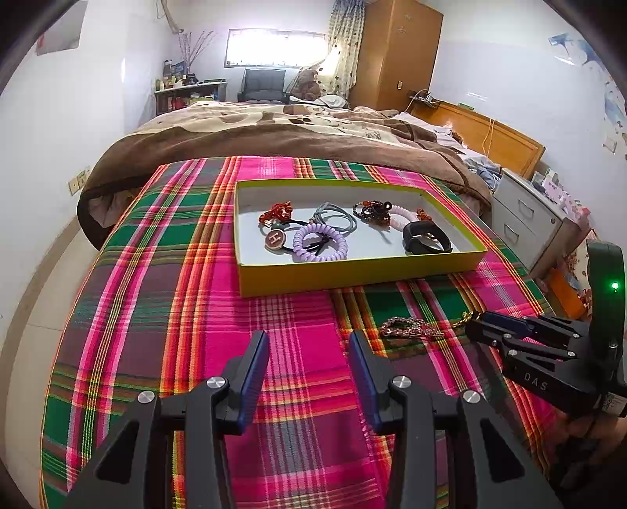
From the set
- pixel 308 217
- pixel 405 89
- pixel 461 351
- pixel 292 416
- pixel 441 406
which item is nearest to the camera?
pixel 441 406

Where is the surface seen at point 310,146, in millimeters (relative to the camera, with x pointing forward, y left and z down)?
(720, 1, -423)

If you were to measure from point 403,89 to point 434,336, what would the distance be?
251.1 centimetres

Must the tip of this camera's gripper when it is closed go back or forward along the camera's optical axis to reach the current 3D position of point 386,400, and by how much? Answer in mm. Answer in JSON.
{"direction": "back", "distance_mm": 59}

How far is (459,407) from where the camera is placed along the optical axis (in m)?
0.06

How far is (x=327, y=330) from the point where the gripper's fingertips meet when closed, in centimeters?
4.6

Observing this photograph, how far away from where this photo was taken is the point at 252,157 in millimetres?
407

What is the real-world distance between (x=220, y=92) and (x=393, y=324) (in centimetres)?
288.7

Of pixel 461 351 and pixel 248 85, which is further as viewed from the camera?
pixel 248 85

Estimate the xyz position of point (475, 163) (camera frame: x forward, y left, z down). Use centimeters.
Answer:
(103.1, -94.5, -63.7)

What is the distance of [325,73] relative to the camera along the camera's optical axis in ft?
6.82

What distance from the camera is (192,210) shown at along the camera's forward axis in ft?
0.86

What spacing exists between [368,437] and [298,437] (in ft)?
0.14

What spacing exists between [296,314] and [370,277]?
0.234 feet

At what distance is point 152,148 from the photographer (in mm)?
562

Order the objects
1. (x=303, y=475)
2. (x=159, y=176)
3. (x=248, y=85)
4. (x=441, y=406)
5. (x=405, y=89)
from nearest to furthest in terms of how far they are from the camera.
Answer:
(x=441, y=406) < (x=303, y=475) < (x=159, y=176) < (x=405, y=89) < (x=248, y=85)

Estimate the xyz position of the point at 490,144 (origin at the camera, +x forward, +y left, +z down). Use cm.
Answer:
(112.0, -122.3, -88.7)

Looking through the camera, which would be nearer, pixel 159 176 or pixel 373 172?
pixel 159 176

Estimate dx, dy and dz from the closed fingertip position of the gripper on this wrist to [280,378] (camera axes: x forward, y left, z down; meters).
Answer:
(0.013, 0.019, 0.032)

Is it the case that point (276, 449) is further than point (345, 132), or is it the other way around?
point (345, 132)

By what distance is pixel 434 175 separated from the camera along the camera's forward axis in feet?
2.62

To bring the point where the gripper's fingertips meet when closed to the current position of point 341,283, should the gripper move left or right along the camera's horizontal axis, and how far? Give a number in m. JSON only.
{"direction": "right", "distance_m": 0.026}

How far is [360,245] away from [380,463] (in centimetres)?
20.4

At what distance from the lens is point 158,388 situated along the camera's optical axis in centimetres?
11.9

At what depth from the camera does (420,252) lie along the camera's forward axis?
0.24 metres

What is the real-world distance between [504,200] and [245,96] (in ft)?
8.38

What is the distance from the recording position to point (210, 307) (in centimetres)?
17.2
